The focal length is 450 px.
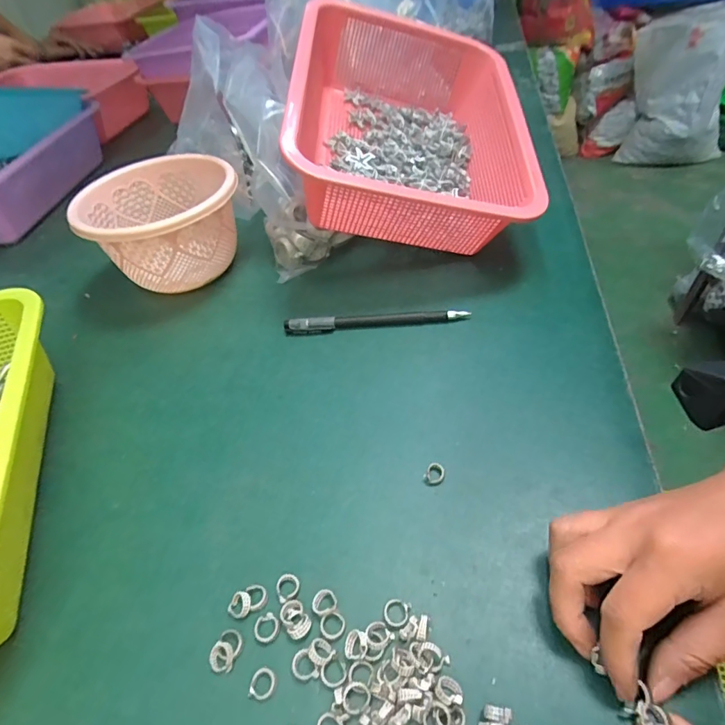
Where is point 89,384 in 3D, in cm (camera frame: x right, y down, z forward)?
(-22.5, 1.8, 36.6)

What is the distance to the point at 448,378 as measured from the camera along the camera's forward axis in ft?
1.085

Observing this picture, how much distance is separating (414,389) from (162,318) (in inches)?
9.83

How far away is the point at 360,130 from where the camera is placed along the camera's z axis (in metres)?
0.479

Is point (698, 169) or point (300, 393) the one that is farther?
point (698, 169)

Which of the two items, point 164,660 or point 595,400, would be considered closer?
point 164,660

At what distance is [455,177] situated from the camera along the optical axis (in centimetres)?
45.3

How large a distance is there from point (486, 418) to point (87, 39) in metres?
1.303

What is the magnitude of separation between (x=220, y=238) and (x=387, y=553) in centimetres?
31.3

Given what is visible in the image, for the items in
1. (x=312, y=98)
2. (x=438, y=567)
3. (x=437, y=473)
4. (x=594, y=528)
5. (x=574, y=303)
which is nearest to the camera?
(x=594, y=528)

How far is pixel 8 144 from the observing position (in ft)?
2.051

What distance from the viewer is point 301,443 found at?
0.998 feet

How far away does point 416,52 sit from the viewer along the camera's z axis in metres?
0.488

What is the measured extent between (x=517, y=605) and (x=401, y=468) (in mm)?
97

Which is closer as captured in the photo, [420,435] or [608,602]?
[608,602]

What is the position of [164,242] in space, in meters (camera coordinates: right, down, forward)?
(-0.167, -0.102, 0.376)

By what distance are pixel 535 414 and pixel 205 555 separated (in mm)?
228

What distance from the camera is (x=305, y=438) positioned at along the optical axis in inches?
12.05

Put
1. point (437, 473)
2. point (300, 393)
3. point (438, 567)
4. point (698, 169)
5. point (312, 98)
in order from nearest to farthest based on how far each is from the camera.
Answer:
point (438, 567) → point (437, 473) → point (300, 393) → point (312, 98) → point (698, 169)

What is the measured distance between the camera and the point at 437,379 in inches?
13.00

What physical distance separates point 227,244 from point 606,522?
37.9cm

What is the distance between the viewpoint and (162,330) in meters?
0.405

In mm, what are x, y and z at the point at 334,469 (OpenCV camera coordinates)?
(-18, 69, 289)
